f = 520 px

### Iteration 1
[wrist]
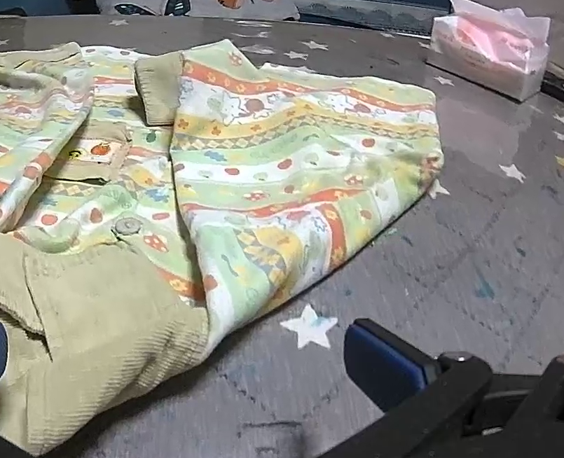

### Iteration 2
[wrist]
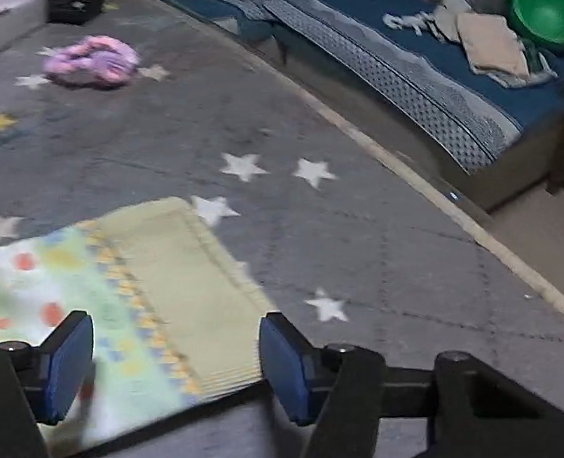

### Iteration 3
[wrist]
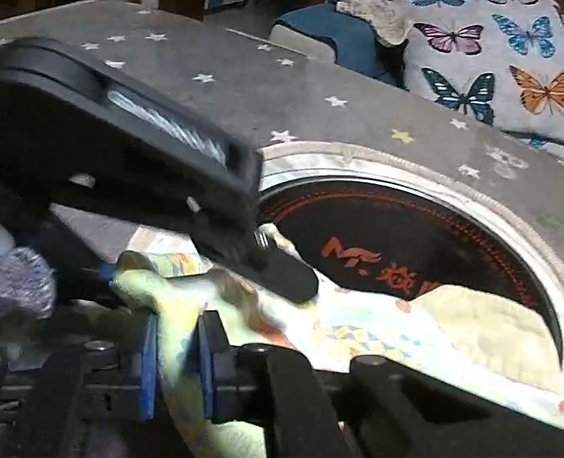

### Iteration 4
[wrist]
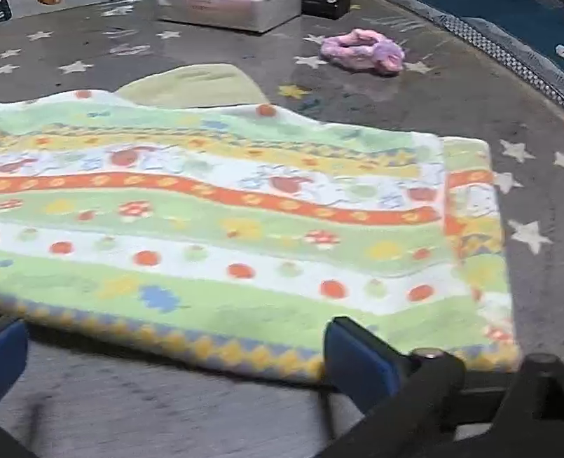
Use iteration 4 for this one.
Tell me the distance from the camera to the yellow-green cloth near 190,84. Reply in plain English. It's about 33.2 cm away.
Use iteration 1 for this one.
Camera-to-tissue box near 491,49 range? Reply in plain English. About 51.2 cm.
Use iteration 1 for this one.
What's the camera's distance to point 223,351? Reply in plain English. About 21.6 cm from the camera.
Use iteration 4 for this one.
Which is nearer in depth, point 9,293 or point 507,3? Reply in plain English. That's point 9,293.
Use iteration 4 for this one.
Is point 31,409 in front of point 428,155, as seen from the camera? Yes.
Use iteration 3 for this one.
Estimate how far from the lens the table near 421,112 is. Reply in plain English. About 57.7 cm.
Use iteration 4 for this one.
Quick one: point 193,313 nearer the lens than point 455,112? Yes.
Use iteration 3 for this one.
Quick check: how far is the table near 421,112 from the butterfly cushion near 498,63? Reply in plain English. The distance is about 107.3 cm.
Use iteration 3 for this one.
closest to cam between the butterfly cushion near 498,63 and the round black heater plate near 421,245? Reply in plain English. The round black heater plate sits closer.
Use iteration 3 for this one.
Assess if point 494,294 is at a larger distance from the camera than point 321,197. No.
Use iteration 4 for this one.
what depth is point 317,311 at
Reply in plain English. That's 19.0 cm.
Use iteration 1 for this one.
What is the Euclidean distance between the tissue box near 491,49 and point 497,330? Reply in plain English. I'd say 38.0 cm.
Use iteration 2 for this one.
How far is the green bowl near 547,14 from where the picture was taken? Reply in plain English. The camera is 142.5 cm from the green bowl near 547,14.
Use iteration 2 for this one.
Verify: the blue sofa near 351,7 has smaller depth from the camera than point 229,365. No.
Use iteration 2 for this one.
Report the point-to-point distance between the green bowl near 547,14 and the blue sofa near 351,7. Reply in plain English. Estimated: 66.3 cm.
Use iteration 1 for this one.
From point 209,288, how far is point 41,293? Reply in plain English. Straight line: 7.4 cm.
